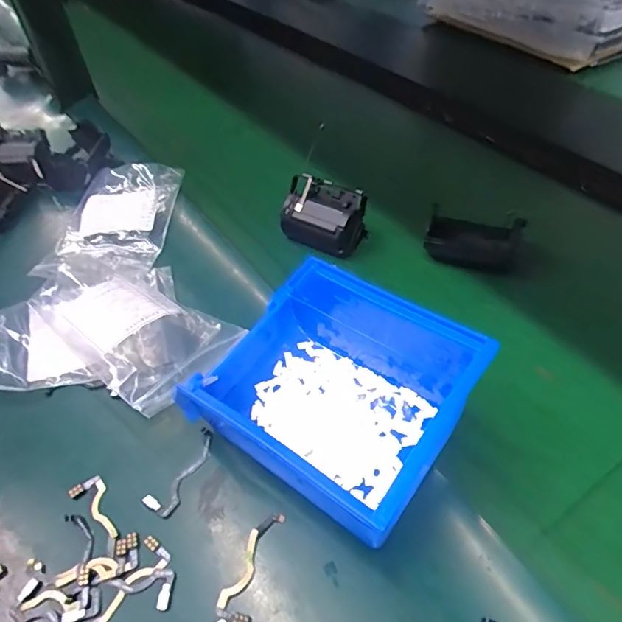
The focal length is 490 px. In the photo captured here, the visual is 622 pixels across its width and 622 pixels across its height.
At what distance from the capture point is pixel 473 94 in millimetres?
874

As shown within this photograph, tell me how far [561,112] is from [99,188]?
0.676 metres

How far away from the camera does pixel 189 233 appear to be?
0.426 metres

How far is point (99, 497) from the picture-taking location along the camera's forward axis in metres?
0.279

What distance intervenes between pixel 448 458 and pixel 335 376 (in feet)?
0.271

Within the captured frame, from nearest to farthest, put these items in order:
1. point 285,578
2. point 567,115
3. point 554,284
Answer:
point 285,578
point 554,284
point 567,115

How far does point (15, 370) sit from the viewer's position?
12.82 inches

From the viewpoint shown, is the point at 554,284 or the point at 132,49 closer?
the point at 554,284

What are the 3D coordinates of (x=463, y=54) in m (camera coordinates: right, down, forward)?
(0.266, -0.446, 0.847)

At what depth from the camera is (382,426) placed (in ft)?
0.931

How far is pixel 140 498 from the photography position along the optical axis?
0.900 feet

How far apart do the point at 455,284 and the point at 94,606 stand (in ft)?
1.019

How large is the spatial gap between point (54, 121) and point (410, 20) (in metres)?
0.783

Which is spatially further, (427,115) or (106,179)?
(427,115)

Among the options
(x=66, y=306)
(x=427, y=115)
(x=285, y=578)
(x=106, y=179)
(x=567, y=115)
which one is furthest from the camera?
(x=567, y=115)

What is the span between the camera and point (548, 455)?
282 mm

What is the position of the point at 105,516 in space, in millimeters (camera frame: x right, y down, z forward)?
(-114, 114, 270)

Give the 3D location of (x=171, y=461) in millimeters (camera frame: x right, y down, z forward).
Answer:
(-83, 90, 290)

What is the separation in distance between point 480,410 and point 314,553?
0.131m

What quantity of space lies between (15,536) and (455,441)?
0.253 meters

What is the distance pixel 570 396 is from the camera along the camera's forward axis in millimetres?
314

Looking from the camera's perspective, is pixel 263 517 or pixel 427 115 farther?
pixel 427 115

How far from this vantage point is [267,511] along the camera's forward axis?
26.3cm
